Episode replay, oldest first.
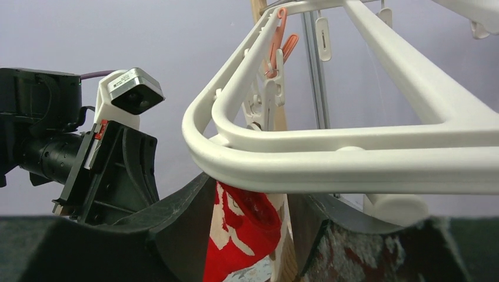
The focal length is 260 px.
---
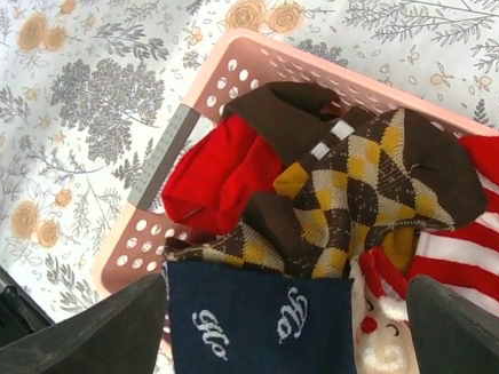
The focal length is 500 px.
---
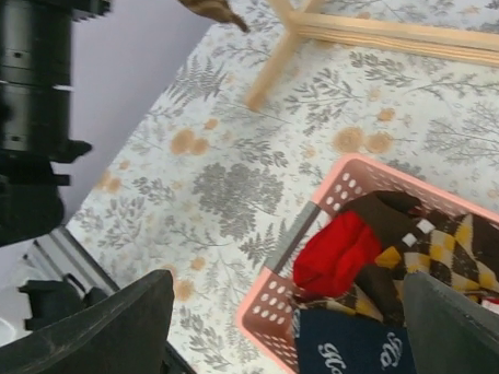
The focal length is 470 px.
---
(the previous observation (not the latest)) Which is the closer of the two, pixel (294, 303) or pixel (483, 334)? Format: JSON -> {"result": "pixel (483, 334)"}
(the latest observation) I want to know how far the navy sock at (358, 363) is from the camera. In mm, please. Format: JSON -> {"result_mm": 355}
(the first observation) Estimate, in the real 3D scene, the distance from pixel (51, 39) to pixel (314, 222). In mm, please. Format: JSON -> {"result_mm": 658}
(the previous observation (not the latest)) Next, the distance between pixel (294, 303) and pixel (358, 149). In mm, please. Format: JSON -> {"result_mm": 99}
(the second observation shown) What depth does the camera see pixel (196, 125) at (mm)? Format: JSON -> {"result_mm": 356}
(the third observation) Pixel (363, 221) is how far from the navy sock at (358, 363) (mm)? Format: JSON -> {"result_mm": 131}
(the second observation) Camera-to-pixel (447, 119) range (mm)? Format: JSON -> {"result_mm": 264}
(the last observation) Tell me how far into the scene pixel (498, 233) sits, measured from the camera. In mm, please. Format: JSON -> {"result_mm": 359}
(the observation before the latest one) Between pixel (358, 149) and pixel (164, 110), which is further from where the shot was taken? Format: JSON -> {"result": "pixel (164, 110)"}
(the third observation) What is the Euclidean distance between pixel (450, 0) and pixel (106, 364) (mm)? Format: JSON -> {"result_mm": 635}
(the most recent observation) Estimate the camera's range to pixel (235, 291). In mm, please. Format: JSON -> {"result_mm": 577}
